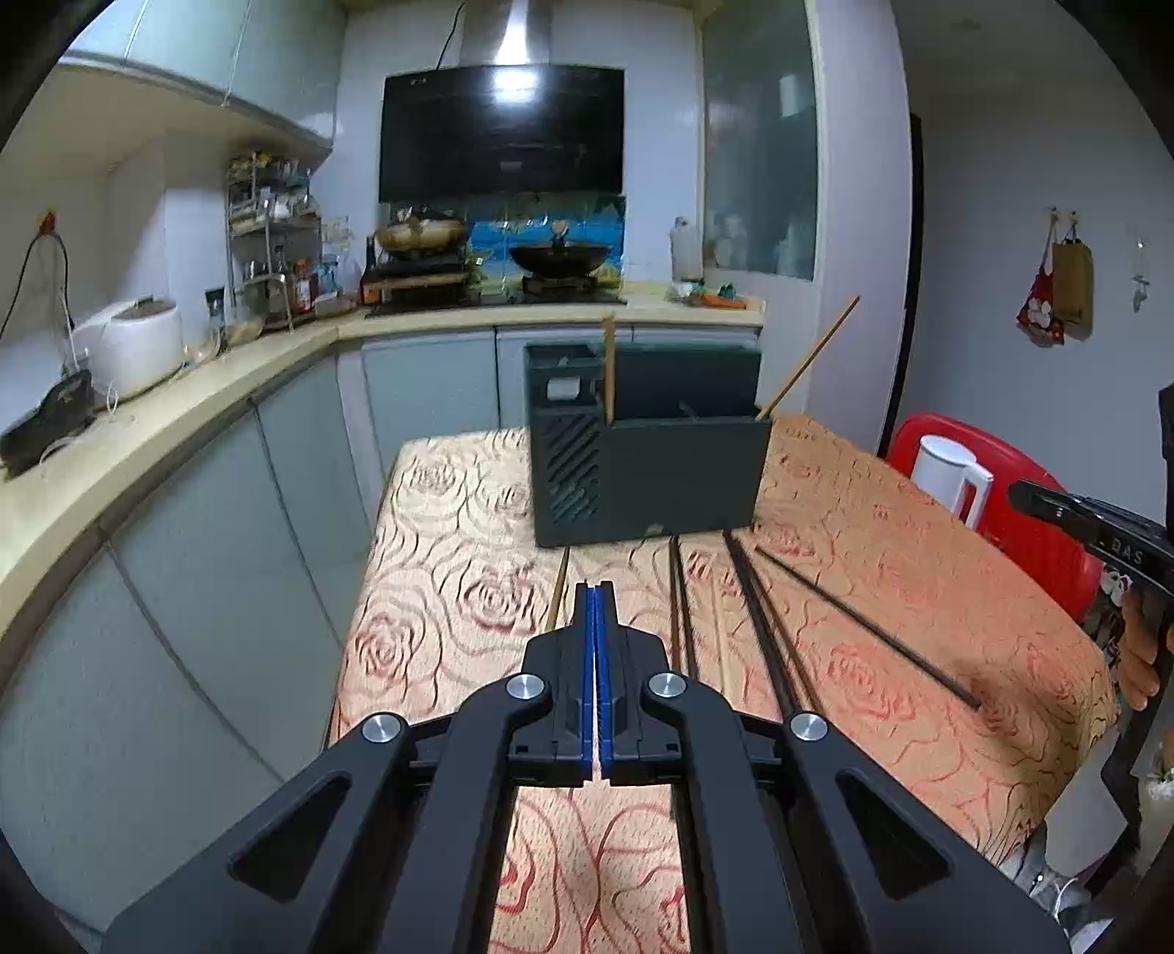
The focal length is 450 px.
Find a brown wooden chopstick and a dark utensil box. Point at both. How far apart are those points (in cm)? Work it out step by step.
Brown wooden chopstick: pixel (894, 643), depth ≈ 27.6 cm
Dark utensil box: pixel (679, 461), depth ≈ 36.8 cm
Difference across the image ≈ 21.7 cm
Depth difference = 36.8 - 27.6 = 9.2 cm
Total distance = √(difference across the image² + depth difference²) = √(21.7² + 9.2²) = 23.6 cm
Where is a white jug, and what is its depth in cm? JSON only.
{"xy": [943, 468], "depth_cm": 66.7}
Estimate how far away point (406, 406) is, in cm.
116.5
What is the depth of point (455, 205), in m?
1.370
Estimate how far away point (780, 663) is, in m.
0.272
